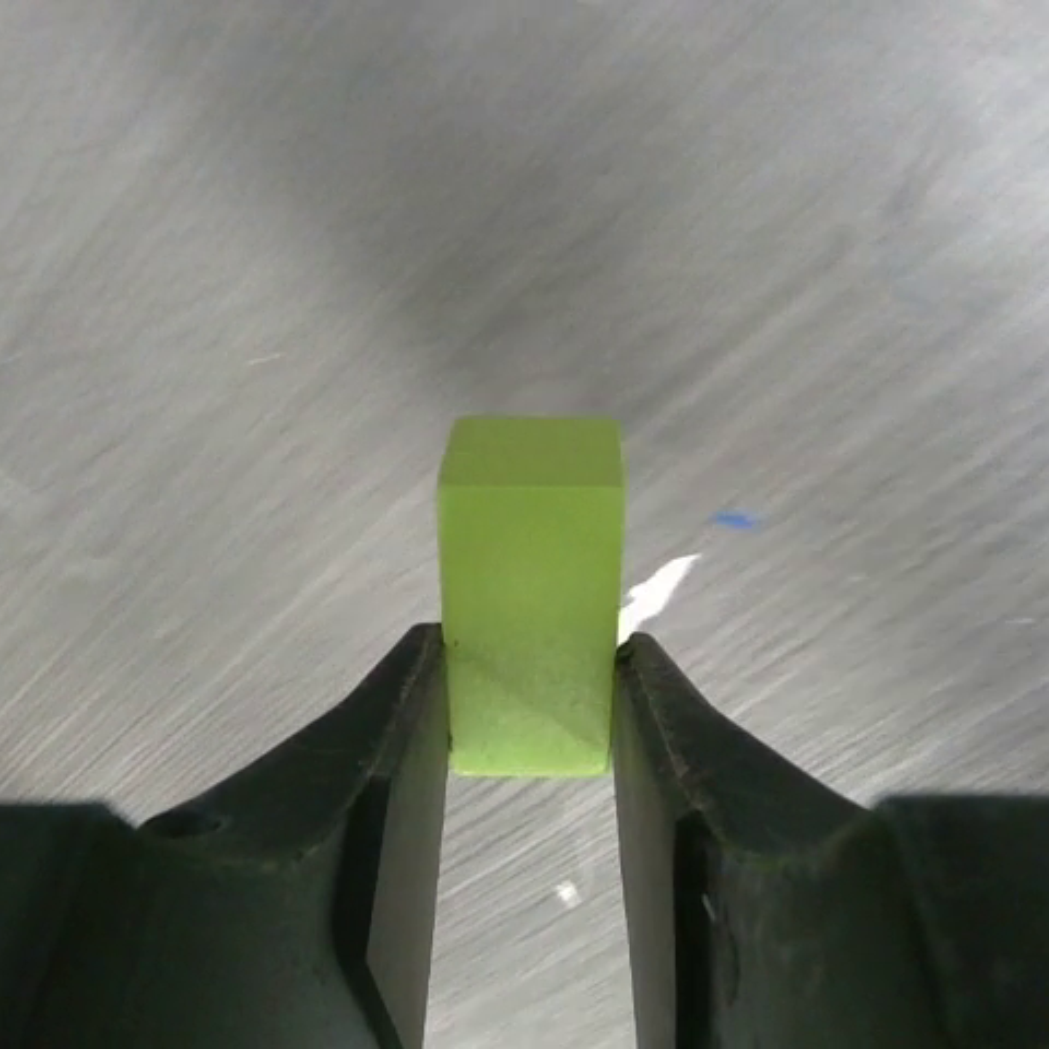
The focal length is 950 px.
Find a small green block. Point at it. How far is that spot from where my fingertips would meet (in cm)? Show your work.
Where the fingertips would meet: at (528, 651), depth ≈ 14.9 cm
Small green block: at (529, 481), depth ≈ 12.3 cm
Ahead = object depth − fingertip depth = 12.3 − 14.9 = -2.6 cm
Right of the fingertips ≈ 0.1 cm
Down from the fingertips ≈ -2.5 cm
Distance = √(ahead² + right² + down²) = √((-2.6)² + 0.1² + (-2.5)²) = 3.6 cm
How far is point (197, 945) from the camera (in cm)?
4.6
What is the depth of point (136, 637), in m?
0.230
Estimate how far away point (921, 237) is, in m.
0.169
